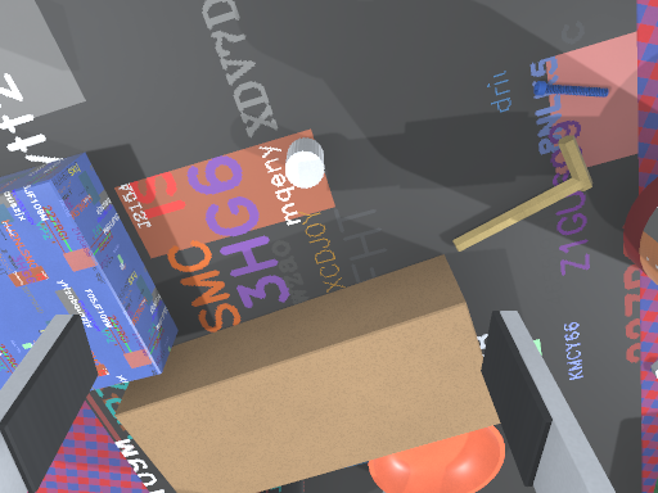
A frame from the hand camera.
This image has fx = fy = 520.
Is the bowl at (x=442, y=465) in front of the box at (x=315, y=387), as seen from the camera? no
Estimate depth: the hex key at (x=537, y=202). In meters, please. 0.245
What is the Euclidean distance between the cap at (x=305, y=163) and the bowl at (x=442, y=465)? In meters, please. 0.225
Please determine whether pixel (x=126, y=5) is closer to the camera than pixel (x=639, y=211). yes
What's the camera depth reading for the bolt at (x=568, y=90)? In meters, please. 0.223
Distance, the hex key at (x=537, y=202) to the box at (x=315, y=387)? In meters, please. 0.137
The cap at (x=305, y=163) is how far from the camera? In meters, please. 0.219
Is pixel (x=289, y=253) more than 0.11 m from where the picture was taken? yes
